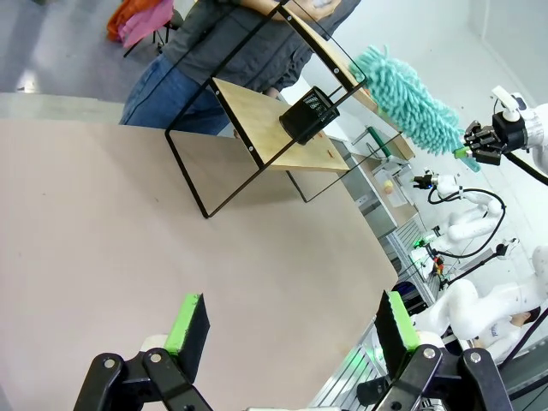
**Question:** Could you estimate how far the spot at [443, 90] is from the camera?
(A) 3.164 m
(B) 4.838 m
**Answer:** (A)

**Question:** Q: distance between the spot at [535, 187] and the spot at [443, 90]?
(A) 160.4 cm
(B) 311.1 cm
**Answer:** (A)

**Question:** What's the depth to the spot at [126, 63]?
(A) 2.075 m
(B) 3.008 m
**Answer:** (A)

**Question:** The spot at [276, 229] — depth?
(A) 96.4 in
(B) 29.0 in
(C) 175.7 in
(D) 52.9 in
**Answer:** (B)

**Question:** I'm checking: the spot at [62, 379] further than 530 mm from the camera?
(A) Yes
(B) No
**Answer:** (B)

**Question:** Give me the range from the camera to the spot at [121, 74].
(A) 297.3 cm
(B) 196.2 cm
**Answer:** (B)

